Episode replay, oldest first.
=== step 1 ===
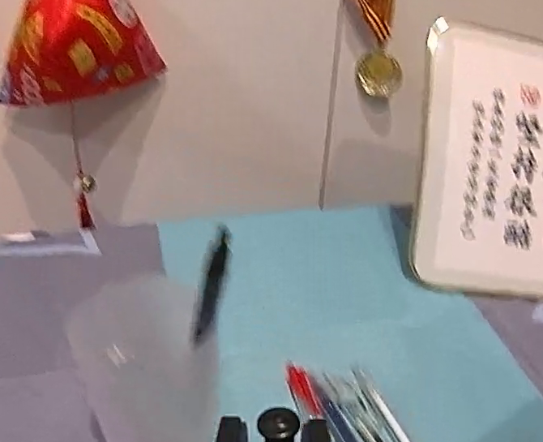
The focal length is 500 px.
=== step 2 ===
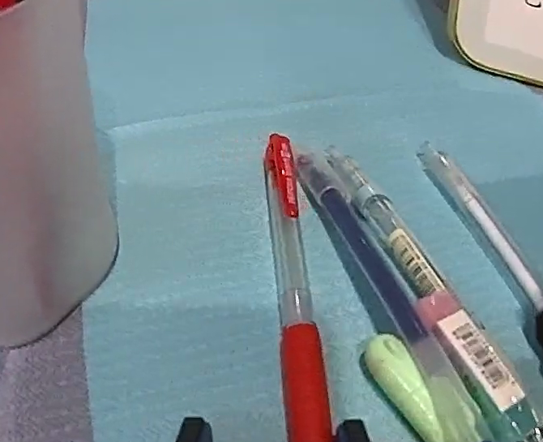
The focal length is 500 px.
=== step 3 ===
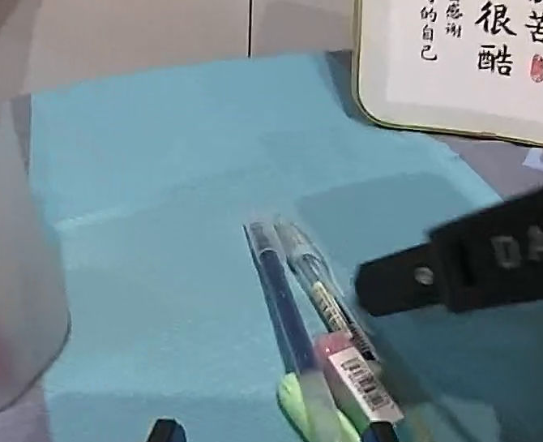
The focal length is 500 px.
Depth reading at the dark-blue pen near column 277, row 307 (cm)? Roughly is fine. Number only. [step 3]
19
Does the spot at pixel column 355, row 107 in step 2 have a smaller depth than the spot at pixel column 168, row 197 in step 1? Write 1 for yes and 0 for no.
1
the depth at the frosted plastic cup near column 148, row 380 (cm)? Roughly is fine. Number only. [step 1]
21
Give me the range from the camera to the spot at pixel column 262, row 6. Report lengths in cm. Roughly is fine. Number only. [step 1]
61
